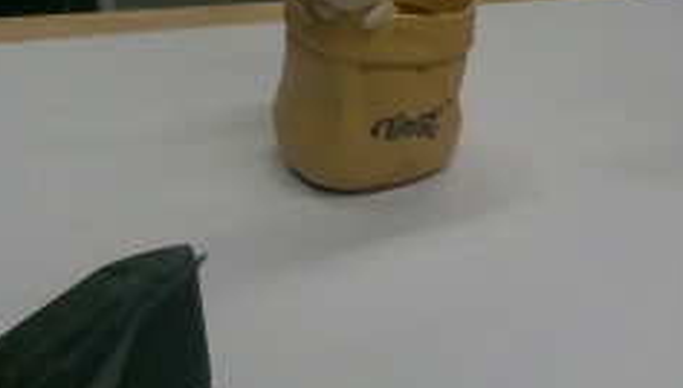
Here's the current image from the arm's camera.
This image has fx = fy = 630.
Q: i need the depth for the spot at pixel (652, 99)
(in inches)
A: Around 15.1 in
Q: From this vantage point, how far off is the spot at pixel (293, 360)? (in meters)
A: Around 0.197 m
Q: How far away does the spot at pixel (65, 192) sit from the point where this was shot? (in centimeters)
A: Around 26.9 cm
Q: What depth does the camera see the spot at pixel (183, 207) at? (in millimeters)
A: Around 264 mm
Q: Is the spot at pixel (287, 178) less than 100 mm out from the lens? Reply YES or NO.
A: NO
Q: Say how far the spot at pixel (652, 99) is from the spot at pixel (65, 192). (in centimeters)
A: Around 33.4 cm
